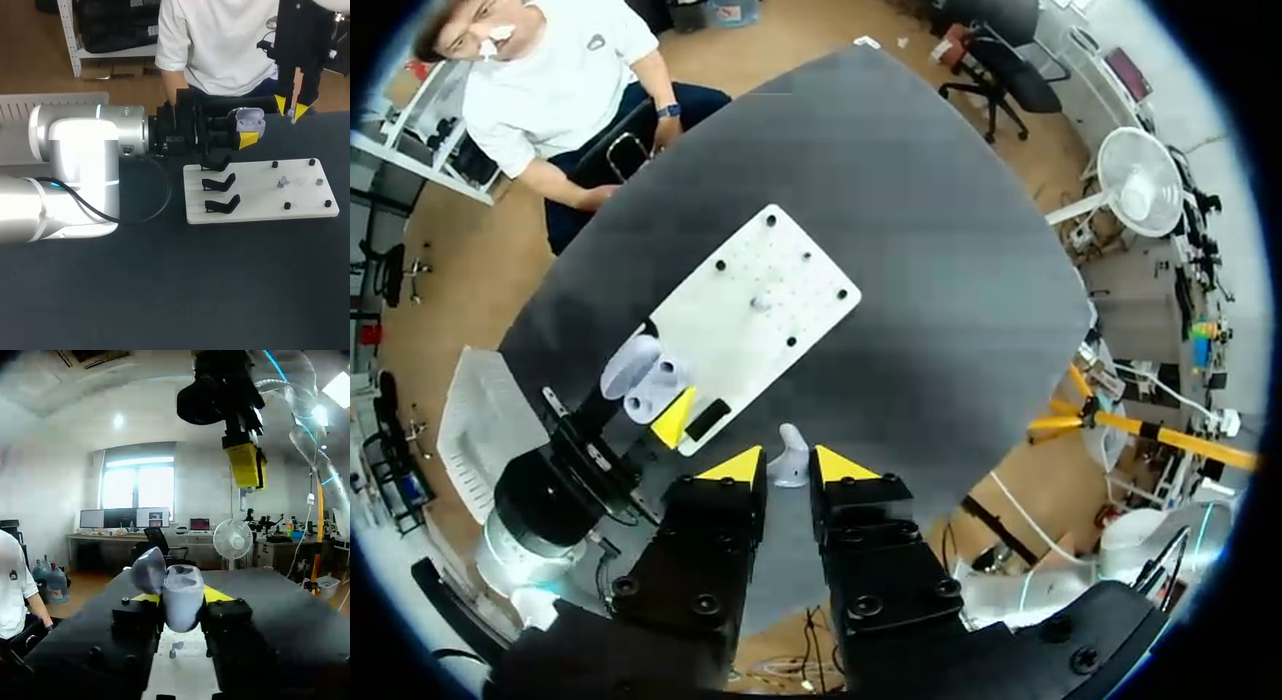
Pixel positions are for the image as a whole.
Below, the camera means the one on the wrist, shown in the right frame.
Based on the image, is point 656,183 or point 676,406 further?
point 656,183

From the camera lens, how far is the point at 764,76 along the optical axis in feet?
3.504

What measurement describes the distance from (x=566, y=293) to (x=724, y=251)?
246 millimetres

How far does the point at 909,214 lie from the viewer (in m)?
0.366

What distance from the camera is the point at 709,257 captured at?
1.159ft

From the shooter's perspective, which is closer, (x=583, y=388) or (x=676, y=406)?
(x=676, y=406)

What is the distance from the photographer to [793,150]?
355 millimetres

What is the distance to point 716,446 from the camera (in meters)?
0.360

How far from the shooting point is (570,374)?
0.347 metres

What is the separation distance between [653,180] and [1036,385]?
653mm

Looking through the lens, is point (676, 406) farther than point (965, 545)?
No

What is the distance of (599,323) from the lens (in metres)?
0.348

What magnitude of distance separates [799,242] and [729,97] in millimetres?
650

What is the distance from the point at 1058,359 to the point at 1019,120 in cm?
166.0

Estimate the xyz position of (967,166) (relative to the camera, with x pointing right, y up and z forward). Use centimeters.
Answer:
(25.9, 26.8, 37.1)

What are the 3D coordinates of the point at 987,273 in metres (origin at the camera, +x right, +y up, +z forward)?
(0.268, 0.095, 0.375)

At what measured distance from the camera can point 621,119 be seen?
0.582 metres

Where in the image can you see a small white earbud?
(789, 457)
